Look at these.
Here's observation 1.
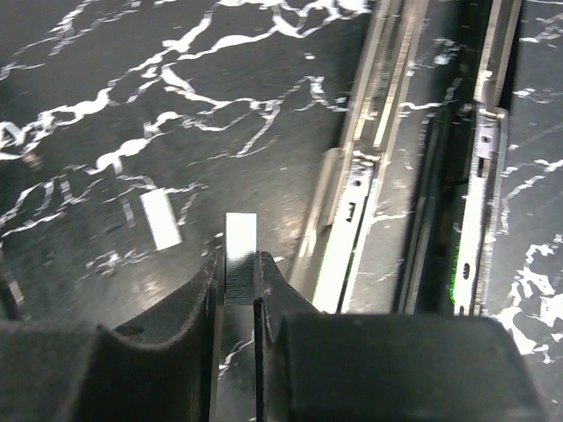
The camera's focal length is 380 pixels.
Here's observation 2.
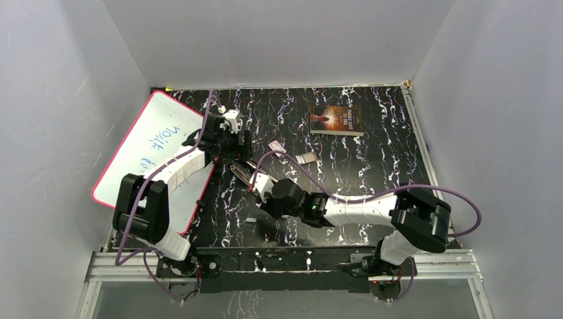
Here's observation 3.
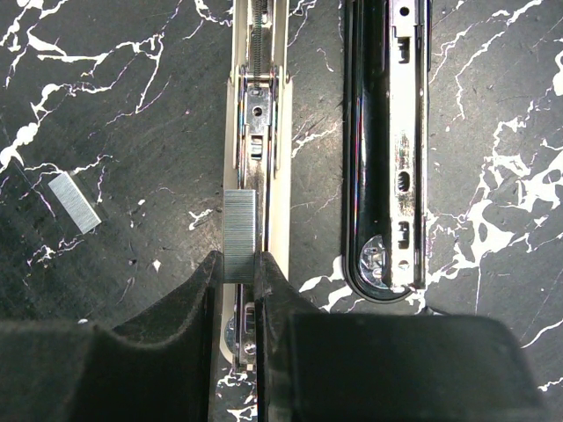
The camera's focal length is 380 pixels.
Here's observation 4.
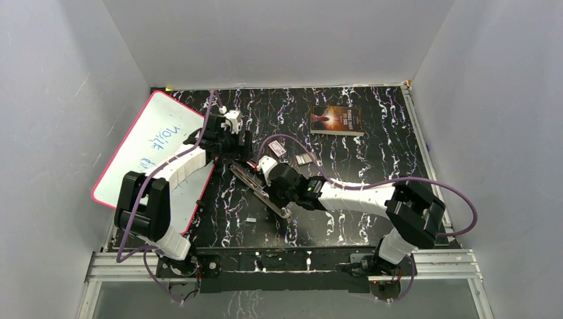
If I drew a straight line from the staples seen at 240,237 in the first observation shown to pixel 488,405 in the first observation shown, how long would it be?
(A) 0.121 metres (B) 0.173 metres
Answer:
A
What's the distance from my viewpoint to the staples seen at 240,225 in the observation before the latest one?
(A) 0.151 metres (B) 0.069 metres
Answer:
A
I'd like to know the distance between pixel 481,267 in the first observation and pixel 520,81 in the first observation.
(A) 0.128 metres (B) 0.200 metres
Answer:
A
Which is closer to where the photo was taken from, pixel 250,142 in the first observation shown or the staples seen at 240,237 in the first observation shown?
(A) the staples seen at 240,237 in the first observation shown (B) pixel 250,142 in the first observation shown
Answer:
A
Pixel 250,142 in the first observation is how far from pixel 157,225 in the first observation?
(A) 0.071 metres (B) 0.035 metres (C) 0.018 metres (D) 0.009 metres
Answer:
A
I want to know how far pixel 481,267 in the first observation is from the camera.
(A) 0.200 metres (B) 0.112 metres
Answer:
A
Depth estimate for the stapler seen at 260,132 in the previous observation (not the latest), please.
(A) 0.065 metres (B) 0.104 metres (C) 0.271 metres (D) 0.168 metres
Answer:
D
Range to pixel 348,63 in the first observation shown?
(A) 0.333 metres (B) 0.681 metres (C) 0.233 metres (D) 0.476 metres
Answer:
C
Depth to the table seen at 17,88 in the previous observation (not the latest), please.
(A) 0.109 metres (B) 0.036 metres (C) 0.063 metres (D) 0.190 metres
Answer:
D
